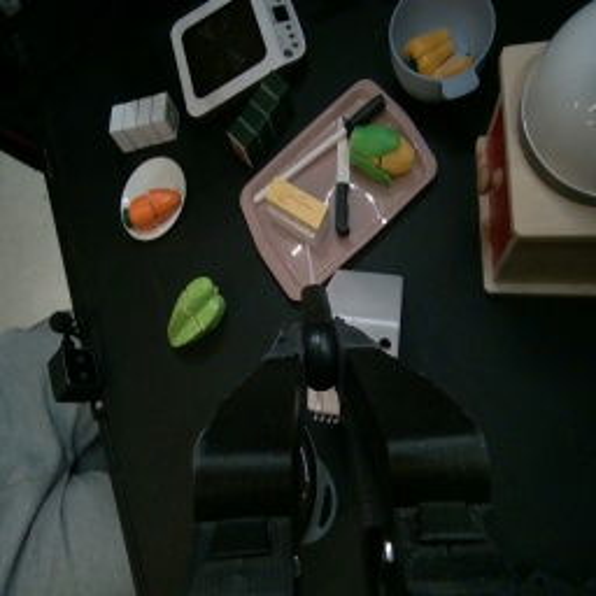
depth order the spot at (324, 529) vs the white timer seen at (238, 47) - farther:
the white timer seen at (238, 47)
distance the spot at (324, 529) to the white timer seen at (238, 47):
472 millimetres
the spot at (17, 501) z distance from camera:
554 millimetres
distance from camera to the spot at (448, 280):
395 millimetres
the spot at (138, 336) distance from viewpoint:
462 millimetres
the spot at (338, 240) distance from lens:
432 millimetres
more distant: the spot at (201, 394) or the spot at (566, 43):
the spot at (201, 394)
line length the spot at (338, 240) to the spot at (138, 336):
267 millimetres
